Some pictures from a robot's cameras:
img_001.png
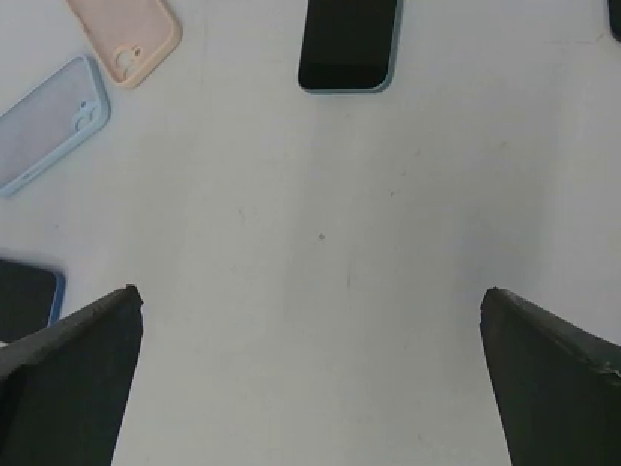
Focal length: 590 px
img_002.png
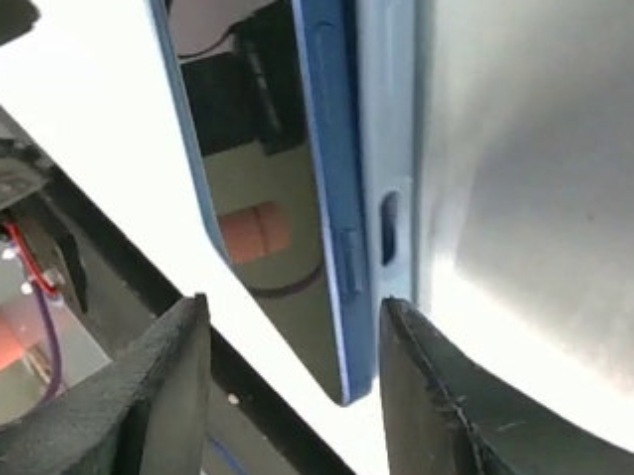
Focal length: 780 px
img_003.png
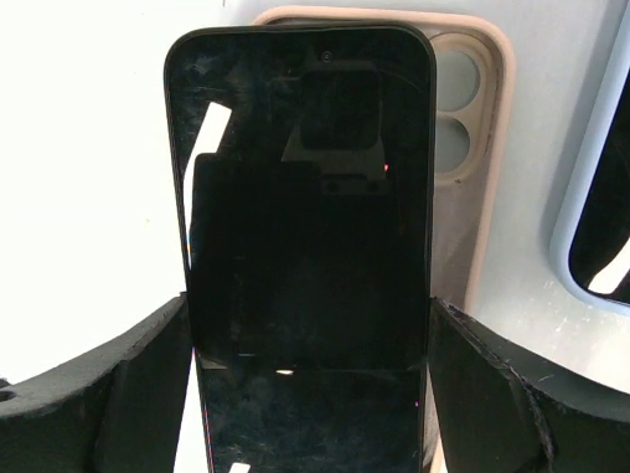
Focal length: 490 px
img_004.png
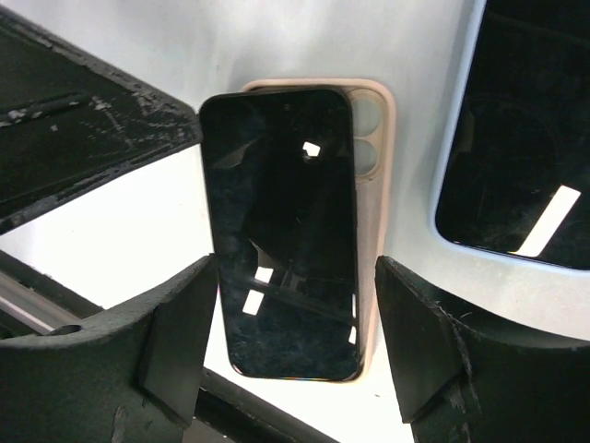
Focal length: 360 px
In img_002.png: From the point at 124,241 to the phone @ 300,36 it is 261 millimetres.
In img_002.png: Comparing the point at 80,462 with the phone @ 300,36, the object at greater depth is the phone @ 300,36.
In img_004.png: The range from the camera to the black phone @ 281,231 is 175 millimetres.
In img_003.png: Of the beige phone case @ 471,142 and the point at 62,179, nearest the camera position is the beige phone case @ 471,142.
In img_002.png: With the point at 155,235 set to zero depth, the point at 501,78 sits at -178 millimetres.
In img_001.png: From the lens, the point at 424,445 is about 359 millimetres away.
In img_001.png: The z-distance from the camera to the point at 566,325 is 115 millimetres.
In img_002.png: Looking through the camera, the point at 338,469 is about 290 millimetres away.
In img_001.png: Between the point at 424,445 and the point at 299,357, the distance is 100 millimetres.
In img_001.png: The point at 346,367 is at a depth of 387 millimetres.
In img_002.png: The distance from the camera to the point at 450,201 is 149 millimetres.
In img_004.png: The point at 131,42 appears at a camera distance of 192 millimetres.
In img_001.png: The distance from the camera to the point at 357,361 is 385 millimetres.
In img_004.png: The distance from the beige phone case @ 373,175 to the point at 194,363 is 110 millimetres.
